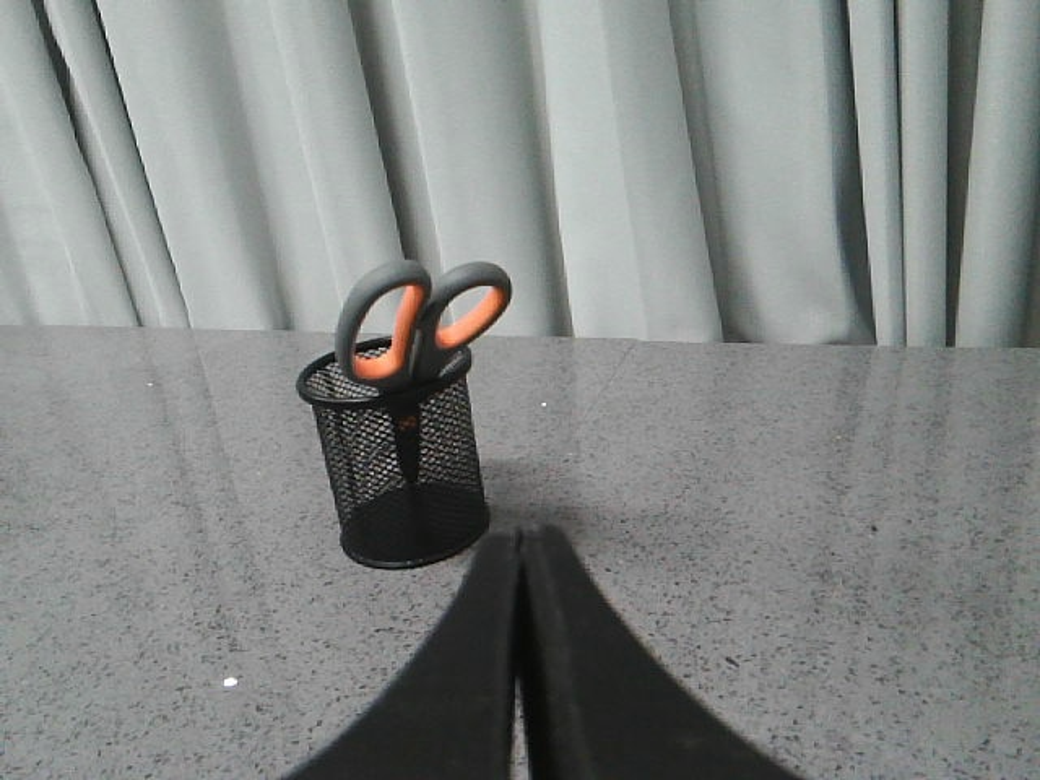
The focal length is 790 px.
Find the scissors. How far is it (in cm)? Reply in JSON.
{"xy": [424, 345], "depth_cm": 35.7}
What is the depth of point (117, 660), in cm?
36.2
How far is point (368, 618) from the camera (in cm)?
37.0
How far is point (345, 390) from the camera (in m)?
0.433
